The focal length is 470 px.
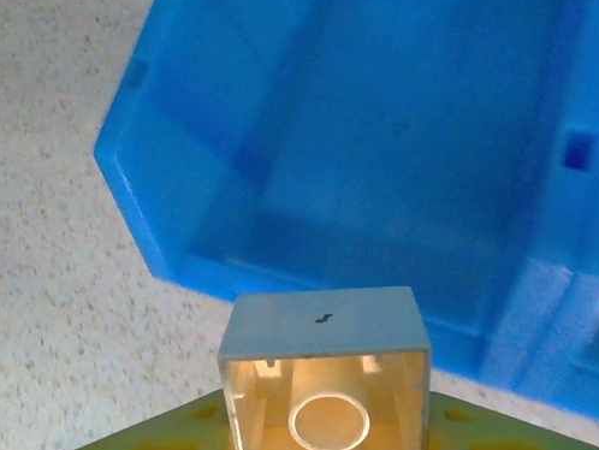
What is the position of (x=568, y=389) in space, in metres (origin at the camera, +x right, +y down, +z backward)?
(0.090, 0.055, -0.150)

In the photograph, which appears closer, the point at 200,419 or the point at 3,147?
the point at 200,419

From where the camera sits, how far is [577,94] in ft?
0.40

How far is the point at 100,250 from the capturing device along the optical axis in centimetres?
28.9

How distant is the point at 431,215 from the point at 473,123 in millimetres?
54

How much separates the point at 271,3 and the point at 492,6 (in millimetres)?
121

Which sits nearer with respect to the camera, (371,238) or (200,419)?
(200,419)

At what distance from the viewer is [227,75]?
20.7 cm

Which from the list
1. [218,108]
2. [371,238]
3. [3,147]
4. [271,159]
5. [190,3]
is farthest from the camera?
[3,147]

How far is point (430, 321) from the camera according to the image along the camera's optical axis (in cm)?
21.7

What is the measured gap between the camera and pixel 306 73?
27.1 centimetres

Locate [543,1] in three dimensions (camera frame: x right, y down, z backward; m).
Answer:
(0.128, -0.118, -0.243)

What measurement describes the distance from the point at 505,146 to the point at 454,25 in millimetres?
76

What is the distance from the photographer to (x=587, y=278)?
11.0 cm

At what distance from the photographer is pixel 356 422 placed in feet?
0.24

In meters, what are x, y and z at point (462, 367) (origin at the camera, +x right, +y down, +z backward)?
(0.058, 0.051, -0.162)

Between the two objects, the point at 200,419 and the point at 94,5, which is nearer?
the point at 200,419

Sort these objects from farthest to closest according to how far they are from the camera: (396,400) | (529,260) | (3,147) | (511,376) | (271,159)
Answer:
(3,147)
(271,159)
(511,376)
(529,260)
(396,400)

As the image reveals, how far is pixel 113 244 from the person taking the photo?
11.31 inches

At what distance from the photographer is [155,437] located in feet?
0.23

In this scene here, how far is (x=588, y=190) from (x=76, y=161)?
0.966 ft

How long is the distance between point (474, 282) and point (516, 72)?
0.366 ft

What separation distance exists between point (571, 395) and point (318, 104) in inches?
7.49
